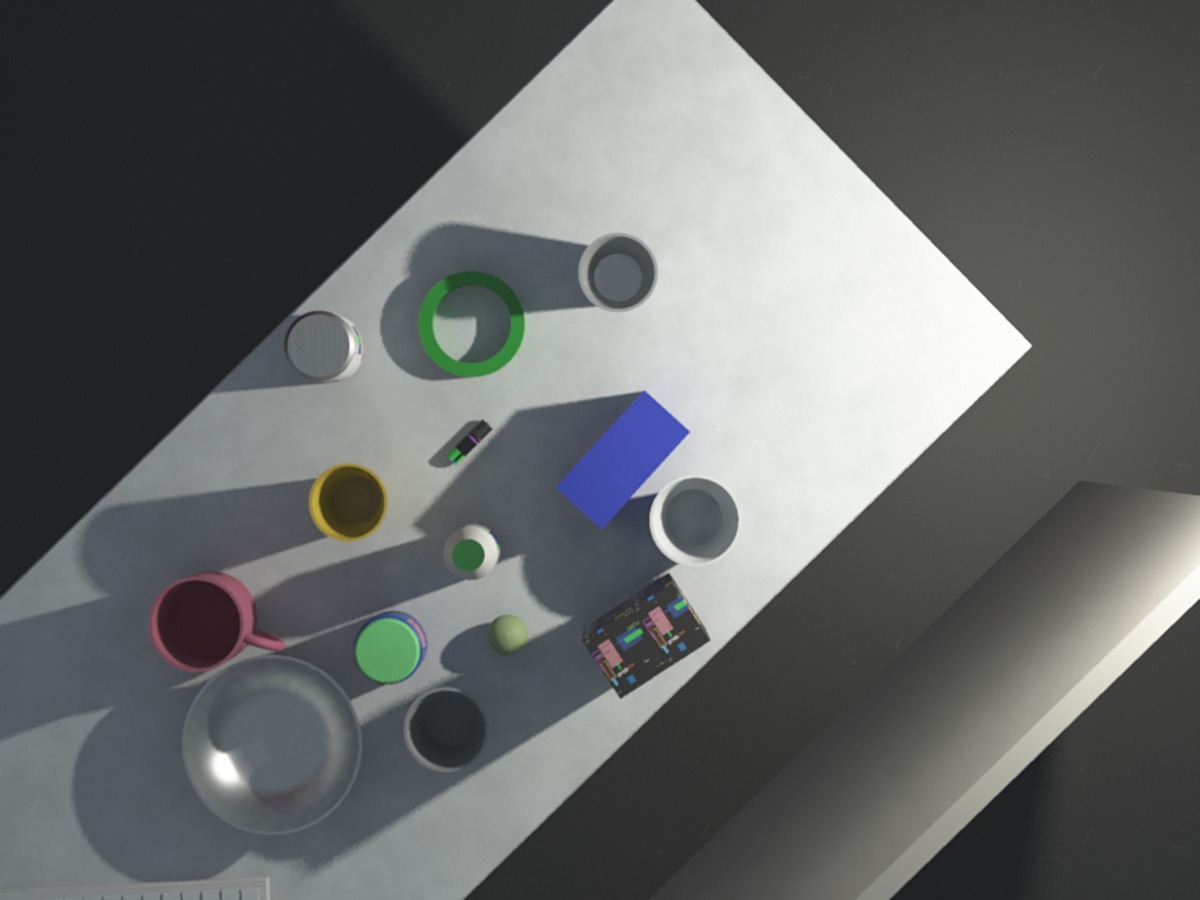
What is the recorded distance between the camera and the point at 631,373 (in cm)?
306.6

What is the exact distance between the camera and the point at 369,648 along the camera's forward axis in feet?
9.745

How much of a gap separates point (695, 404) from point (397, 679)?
395 mm

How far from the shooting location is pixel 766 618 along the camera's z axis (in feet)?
12.477

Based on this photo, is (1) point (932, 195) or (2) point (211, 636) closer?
(2) point (211, 636)

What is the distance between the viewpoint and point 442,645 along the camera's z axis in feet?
10.068

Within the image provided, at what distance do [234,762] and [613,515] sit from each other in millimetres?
447

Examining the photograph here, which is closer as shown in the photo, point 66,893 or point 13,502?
point 66,893

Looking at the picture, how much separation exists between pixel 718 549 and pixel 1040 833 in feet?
3.194

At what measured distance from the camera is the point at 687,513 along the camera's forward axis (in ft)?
10.048

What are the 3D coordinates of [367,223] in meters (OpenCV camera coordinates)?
(-0.279, -0.272, 3.800)

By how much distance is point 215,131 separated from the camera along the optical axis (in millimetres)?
3800

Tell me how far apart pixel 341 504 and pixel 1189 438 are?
3.964 feet

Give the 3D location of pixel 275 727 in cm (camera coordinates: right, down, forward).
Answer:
(-31.4, 26.9, 306.6)

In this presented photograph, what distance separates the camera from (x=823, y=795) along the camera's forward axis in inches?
132.71

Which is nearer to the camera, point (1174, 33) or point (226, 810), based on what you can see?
point (226, 810)

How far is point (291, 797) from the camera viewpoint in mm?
3058
